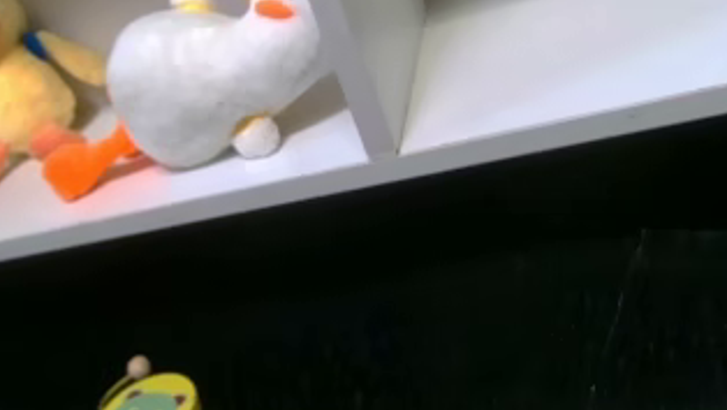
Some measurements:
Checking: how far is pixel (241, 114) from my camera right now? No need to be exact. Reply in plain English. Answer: Pixel (241, 114) appears at a camera distance of 14 inches.
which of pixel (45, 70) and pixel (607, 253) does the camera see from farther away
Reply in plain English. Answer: Seen from the camera, of pixel (45, 70) and pixel (607, 253) the further one is pixel (45, 70).
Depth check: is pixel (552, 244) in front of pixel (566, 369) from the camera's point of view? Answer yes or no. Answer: no
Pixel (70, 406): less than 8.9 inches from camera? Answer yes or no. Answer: no
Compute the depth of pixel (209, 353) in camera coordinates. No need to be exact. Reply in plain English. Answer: The estimated depth of pixel (209, 353) from the camera is 16 inches.
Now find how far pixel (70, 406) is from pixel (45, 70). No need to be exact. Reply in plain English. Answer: Pixel (70, 406) lies at a distance from pixel (45, 70) of about 8 inches.
